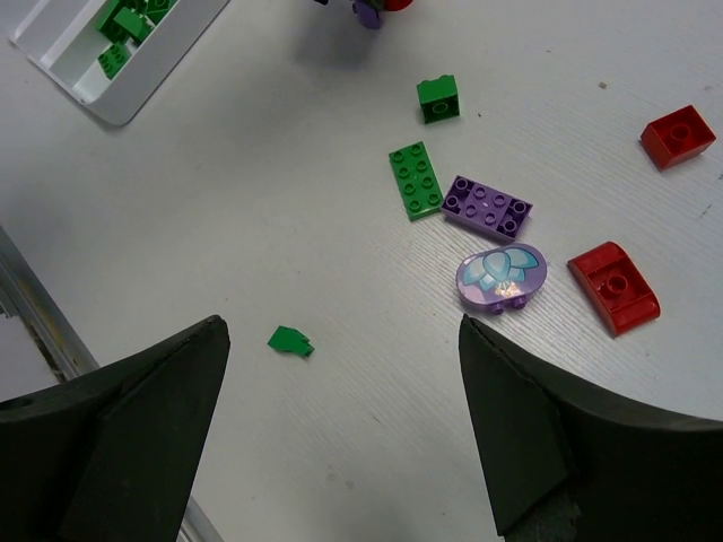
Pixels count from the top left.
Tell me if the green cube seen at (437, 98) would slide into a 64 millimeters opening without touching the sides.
Yes.
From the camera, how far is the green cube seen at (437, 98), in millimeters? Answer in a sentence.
The green cube seen at (437, 98) appears at a camera distance of 361 millimeters.
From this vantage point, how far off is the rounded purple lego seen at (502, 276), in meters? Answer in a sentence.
The distance from the camera to the rounded purple lego seen at (502, 276) is 0.314 meters.
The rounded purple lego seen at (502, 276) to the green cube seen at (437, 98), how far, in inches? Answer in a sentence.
A straight line from the rounded purple lego seen at (502, 276) to the green cube seen at (437, 98) would be 6.2 inches long.
